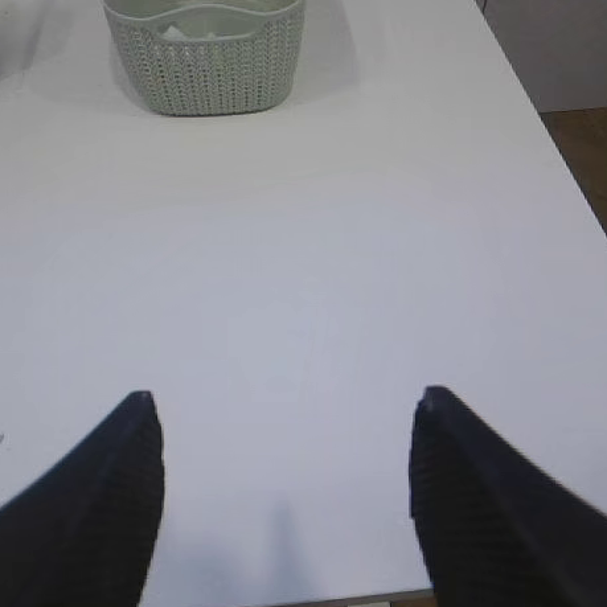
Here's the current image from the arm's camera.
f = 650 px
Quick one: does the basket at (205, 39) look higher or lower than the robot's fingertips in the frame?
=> higher
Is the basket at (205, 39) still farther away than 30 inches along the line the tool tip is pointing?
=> no
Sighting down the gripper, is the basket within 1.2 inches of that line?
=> no
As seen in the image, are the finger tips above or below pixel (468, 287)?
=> below
